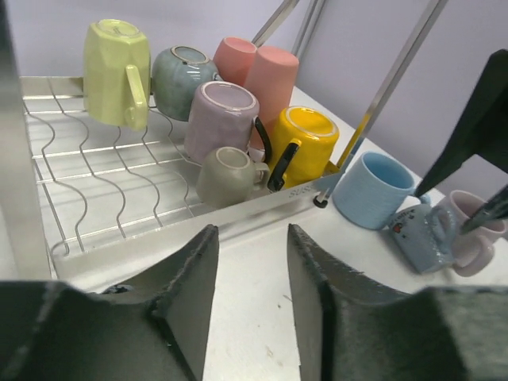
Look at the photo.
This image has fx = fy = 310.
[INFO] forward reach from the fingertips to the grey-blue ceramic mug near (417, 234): 15.8cm.
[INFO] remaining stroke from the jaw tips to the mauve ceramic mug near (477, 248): 14.0cm.
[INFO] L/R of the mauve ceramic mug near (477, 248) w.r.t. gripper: Right.
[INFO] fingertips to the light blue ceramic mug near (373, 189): 35.0cm.
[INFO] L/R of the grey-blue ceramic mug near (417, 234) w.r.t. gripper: Right.
